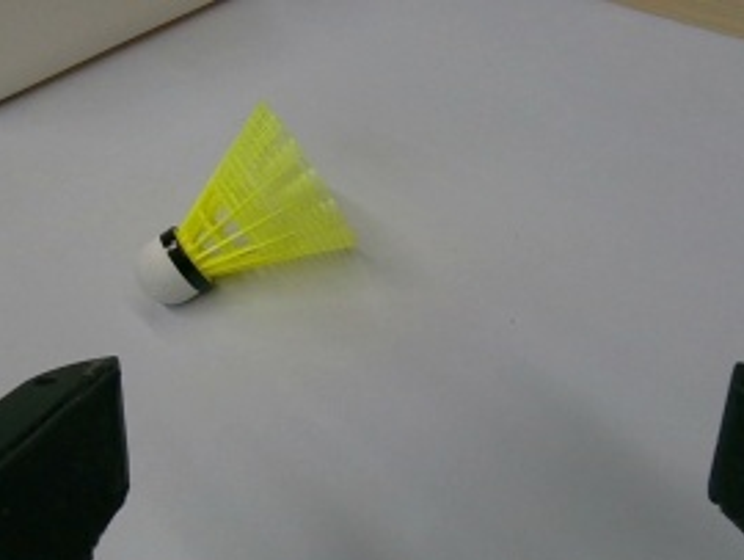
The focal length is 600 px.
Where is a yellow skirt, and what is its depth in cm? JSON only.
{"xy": [276, 194], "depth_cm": 21.1}
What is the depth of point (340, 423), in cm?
19.8
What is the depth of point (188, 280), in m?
0.224
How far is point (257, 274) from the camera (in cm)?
24.5
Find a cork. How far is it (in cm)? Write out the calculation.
Position in the image: (161, 268)
Opposite edges: (149, 244), (188, 302)
Size in pixels = √((188 − 149)² + (302 − 244)²) = 70 px
Real size ≈ 2.5 cm
Distance from the camera = focal length × real size / size in pixels = 600 × 2.5 / 70 = 21.4 cm
